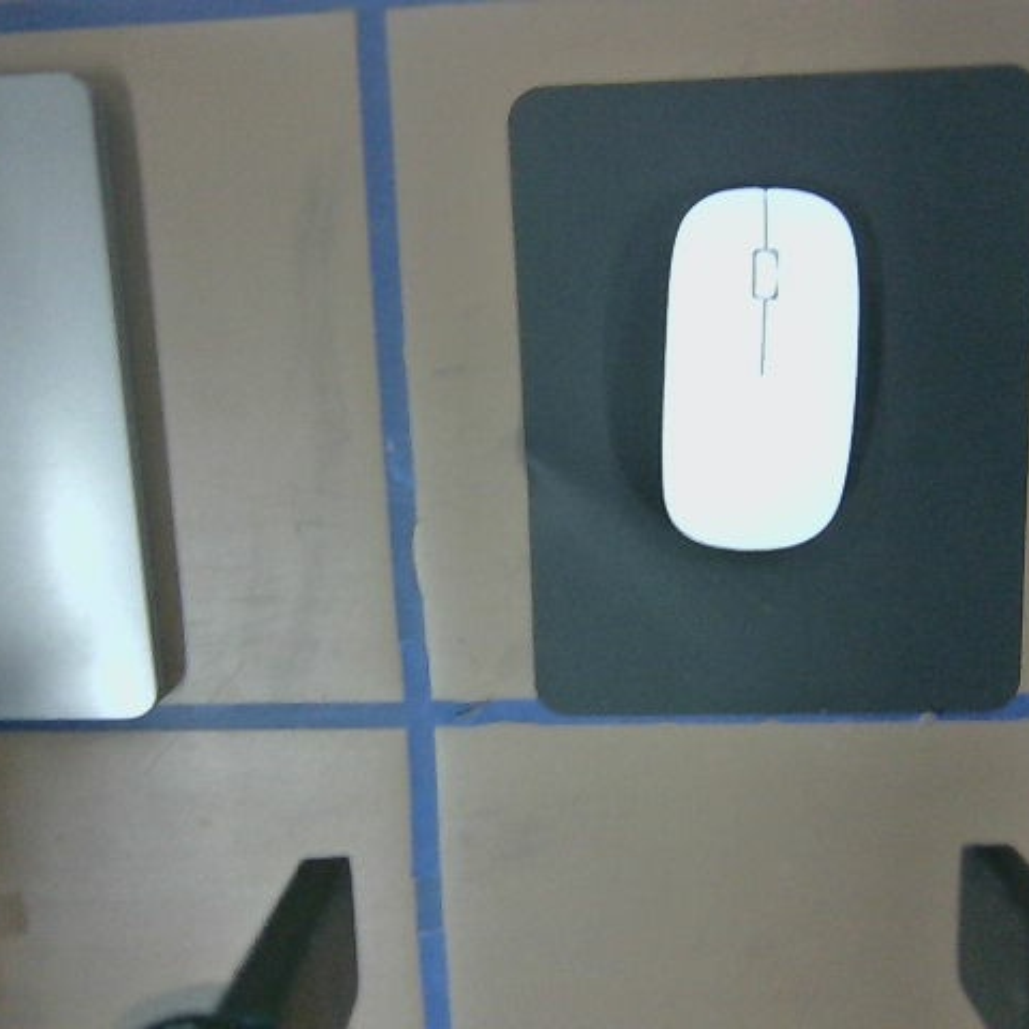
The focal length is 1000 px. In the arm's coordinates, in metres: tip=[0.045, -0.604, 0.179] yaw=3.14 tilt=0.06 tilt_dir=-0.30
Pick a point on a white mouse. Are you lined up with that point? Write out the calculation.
White mouse: pixel (759, 359)
Spot straight below the gripper: (644, 632)
Offset right in the picture ≈ 0.037 m
Offset up in the picture ≈ 0.090 m
Picture right, in the arm's axes = (cos(yaw), sin(yaw)) = (cos(3.14), sin(3.14)) = (-1.000, 0.002)
Picture up, in the arm's axes = (-sin(yaw), cos(yaw)) = (-0.002, -1.000)
Move = offset right × picture right + offset up × picture up = 0.037 × (-1.000, 0.002) + 0.090 × (-0.002, -1.000) = (-0.037, -0.090) m
New position = tip + move = (0.045, -0.604) + (-0.037, -0.090) = (0.008, -0.694) m
Length of the move = √((-0.037)² + (-0.090)²) = 0.097 m
Lined up (within 0.02 m)? 0.097 ≥ 0.02, so no
